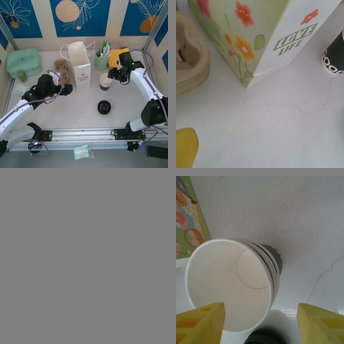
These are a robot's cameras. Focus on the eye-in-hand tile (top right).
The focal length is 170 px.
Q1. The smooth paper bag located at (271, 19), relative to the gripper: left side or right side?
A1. left

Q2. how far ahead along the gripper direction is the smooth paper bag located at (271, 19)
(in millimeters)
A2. 96 mm

